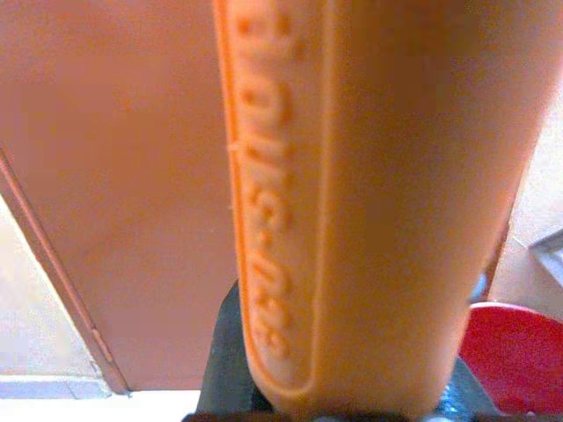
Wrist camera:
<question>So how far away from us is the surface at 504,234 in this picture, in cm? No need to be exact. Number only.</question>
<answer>64</answer>
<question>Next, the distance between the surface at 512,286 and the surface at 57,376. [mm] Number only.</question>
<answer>1138</answer>
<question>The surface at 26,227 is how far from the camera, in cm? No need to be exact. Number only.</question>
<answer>71</answer>
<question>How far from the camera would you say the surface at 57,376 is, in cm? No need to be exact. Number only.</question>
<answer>97</answer>
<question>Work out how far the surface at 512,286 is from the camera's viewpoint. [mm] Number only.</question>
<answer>711</answer>
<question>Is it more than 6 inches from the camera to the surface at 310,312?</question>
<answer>no</answer>
